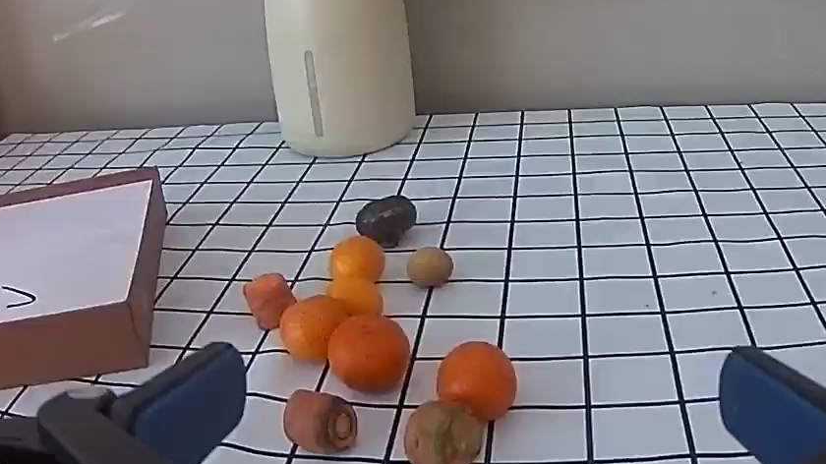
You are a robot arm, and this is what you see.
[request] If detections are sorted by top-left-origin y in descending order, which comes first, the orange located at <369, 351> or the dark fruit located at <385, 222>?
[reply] the orange
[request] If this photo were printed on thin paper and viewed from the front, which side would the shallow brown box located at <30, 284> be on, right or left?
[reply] left
